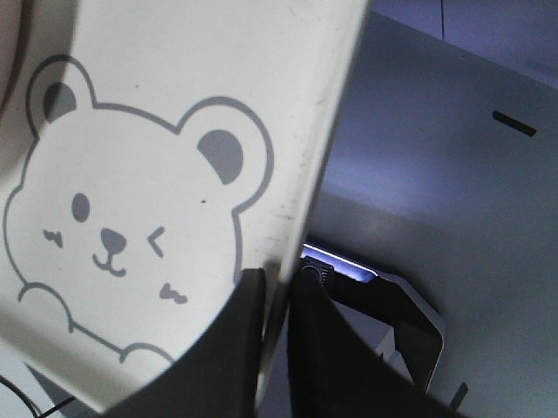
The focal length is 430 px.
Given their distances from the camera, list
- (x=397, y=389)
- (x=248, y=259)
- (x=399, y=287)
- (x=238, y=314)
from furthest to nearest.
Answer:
(x=399, y=287), (x=248, y=259), (x=238, y=314), (x=397, y=389)

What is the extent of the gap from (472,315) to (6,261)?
1.027 meters

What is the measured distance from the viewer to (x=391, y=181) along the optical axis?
101.9 cm

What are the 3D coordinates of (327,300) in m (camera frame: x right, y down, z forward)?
(0.011, 0.024, 0.098)

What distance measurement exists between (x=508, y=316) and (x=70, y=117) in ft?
3.478

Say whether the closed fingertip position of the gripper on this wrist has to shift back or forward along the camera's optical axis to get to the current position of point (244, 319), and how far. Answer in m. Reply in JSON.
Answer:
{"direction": "back", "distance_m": 0.032}

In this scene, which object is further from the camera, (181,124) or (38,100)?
(38,100)

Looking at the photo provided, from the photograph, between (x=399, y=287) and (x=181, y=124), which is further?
(x=399, y=287)

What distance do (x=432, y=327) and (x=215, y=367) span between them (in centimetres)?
92.1

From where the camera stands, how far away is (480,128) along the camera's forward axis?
3.024 ft

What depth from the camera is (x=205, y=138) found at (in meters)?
0.132

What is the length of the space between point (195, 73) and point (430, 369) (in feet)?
3.006

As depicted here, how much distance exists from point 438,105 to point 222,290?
920mm

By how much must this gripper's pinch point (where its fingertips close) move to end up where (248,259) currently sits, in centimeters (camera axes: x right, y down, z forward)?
(-0.9, -1.0, 1.0)

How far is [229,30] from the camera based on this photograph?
0.416ft

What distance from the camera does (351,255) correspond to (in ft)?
3.416

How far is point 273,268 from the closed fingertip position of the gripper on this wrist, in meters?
0.011

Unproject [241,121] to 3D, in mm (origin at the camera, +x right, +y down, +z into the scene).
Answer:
(-11, -22, 127)

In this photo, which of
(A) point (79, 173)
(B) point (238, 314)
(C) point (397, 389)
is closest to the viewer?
(C) point (397, 389)

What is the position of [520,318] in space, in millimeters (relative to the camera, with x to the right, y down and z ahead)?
(539, 277, 980)

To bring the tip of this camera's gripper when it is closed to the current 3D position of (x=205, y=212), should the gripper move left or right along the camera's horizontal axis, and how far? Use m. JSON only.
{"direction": "left", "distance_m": 0.023}

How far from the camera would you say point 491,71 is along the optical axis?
36.12 inches

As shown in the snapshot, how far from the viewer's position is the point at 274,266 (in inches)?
4.98

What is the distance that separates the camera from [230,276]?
13.3 cm

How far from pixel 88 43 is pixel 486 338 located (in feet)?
3.557

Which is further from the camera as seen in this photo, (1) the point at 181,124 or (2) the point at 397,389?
(1) the point at 181,124

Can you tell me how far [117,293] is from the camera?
150 millimetres
